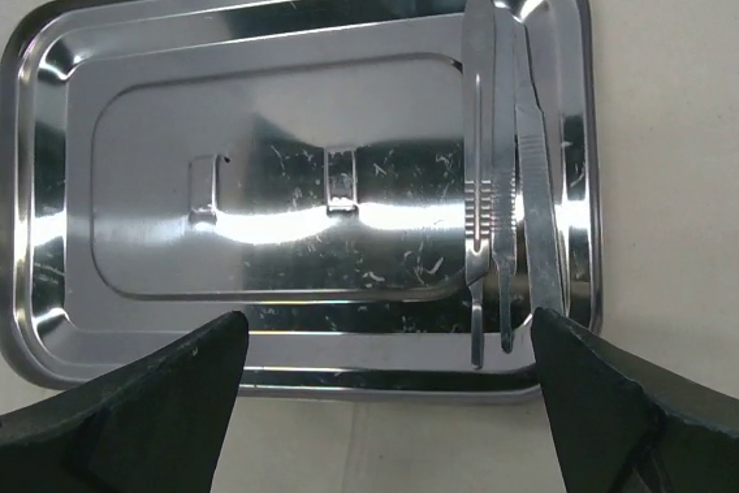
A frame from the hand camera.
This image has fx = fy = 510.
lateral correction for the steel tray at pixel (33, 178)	left
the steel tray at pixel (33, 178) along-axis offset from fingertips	87 millimeters
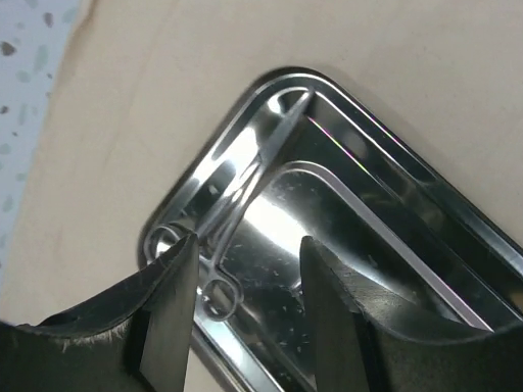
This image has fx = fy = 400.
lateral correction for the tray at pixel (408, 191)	right
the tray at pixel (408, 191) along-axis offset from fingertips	38 millimeters
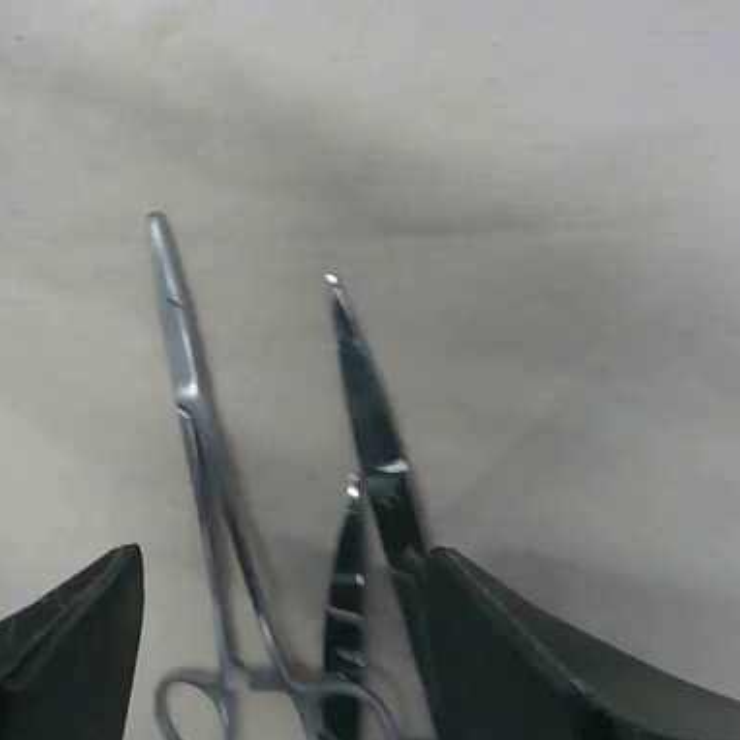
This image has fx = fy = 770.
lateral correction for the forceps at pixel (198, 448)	left
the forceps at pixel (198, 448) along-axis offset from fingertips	38 millimeters
